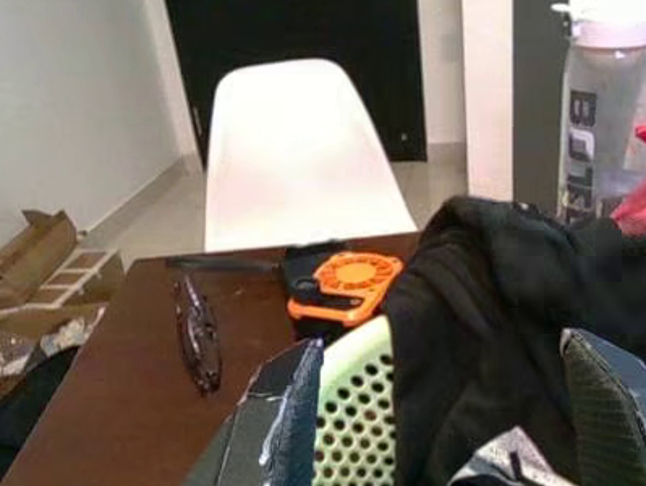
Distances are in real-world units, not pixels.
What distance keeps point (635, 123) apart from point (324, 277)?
0.261 meters

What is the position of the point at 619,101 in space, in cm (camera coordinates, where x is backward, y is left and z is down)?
(-47.4, -22.1, -10.6)

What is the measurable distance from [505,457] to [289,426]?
270 mm

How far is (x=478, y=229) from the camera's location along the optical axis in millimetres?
351

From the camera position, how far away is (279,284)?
611 millimetres

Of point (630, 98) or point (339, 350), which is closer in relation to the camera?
point (339, 350)

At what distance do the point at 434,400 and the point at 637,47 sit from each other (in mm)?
308

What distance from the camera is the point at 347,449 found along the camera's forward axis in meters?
0.326

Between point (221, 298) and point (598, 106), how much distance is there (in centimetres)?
35.3

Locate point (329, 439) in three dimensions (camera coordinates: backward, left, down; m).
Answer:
(-0.328, -0.004, 0.098)

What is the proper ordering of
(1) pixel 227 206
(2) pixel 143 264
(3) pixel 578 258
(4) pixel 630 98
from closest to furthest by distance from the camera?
1. (3) pixel 578 258
2. (4) pixel 630 98
3. (2) pixel 143 264
4. (1) pixel 227 206

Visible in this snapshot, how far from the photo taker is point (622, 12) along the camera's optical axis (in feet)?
1.493

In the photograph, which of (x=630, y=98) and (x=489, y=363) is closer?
(x=489, y=363)

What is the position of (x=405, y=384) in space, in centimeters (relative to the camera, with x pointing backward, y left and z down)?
(-33.9, -4.3, 7.3)

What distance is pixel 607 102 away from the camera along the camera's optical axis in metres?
0.476

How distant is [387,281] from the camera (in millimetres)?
438

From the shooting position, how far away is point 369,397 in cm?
33.7

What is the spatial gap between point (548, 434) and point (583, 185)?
261 mm

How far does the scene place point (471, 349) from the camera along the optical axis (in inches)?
13.38

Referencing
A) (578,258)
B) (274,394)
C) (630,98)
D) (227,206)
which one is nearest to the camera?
(274,394)

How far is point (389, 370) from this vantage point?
341 mm

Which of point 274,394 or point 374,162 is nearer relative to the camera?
point 274,394

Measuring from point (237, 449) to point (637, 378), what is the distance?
0.053 m
